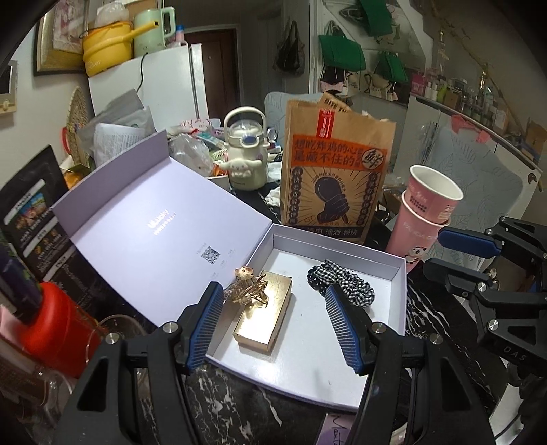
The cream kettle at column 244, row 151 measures 93 millimetres across.
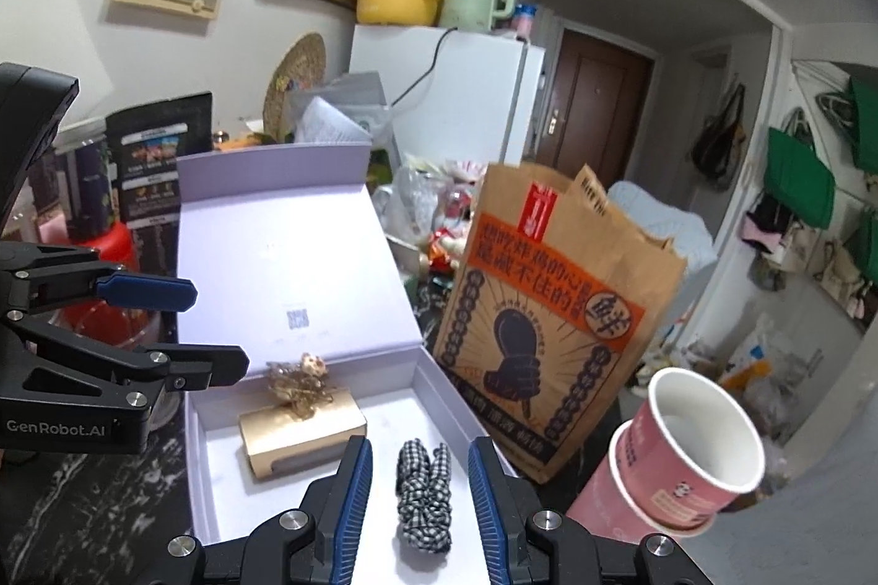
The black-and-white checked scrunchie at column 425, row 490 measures 37 millimetres across.
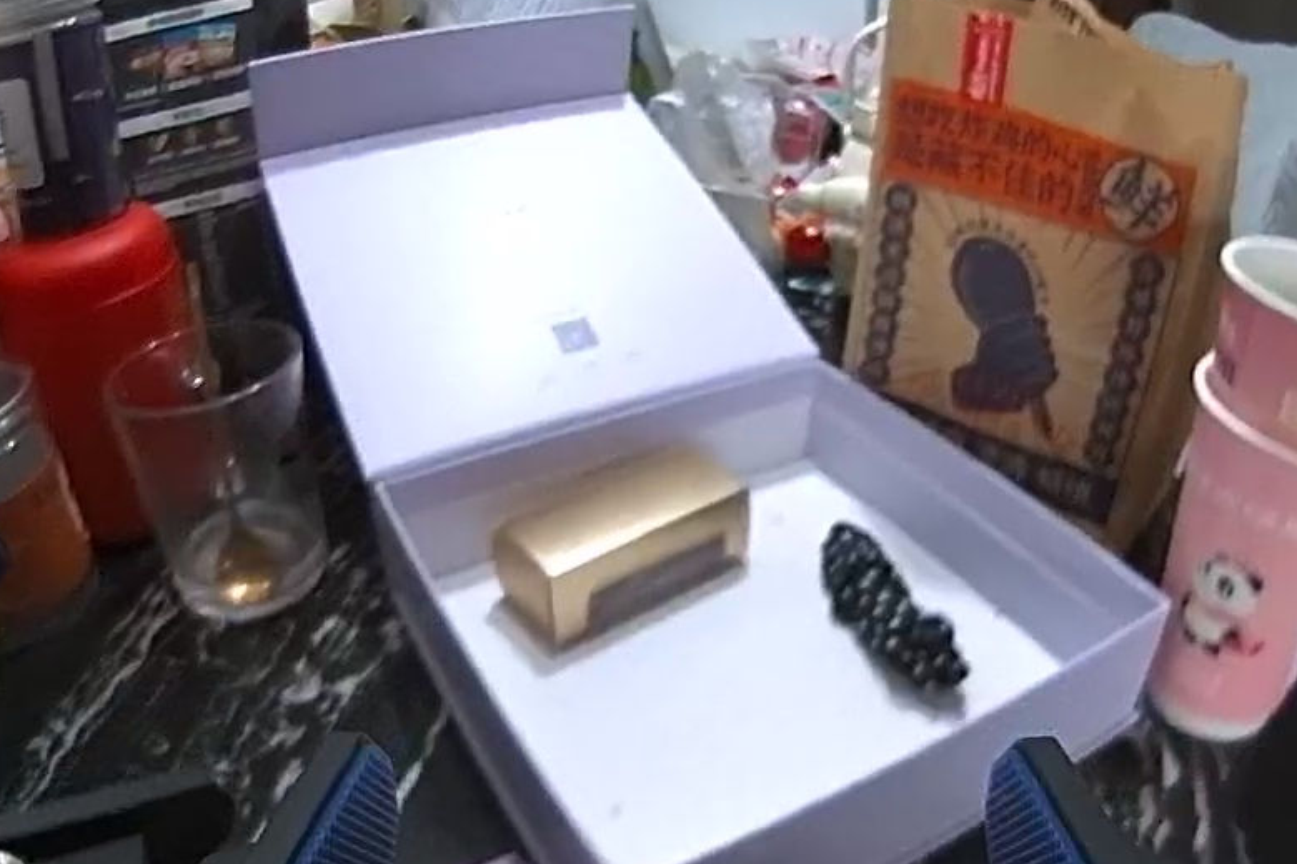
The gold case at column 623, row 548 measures 57 millimetres across.
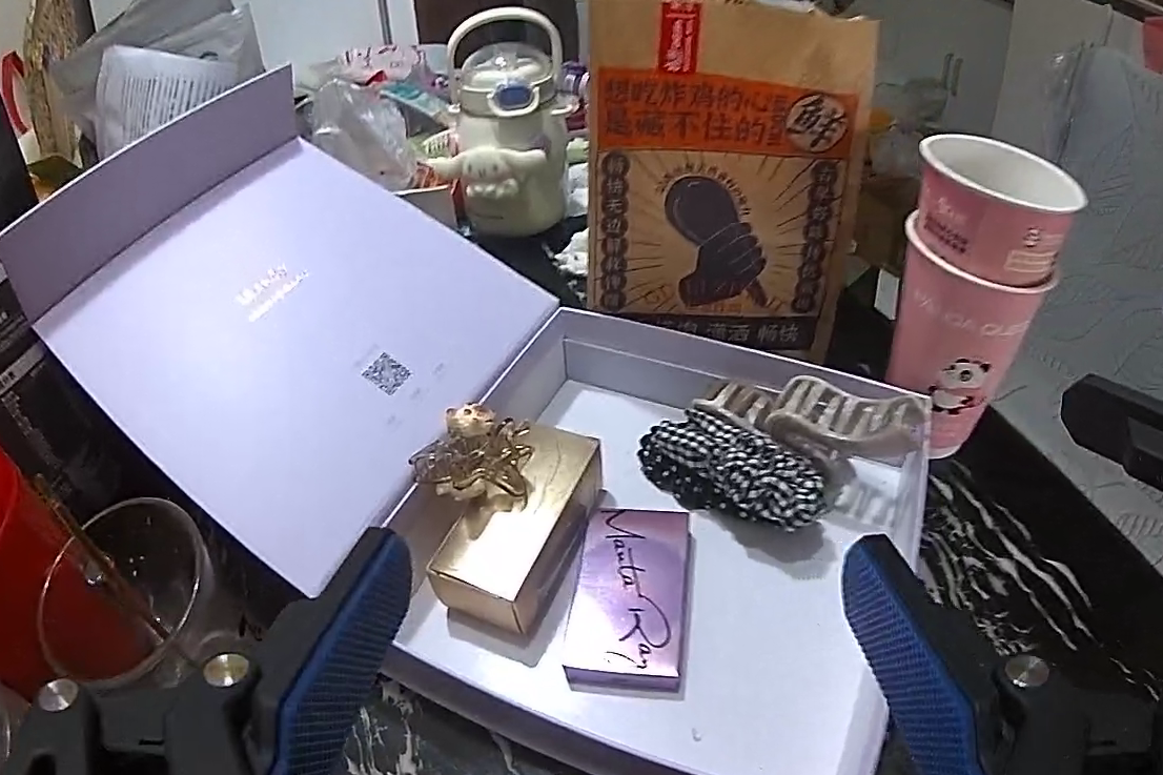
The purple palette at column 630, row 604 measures 52 millimetres across.
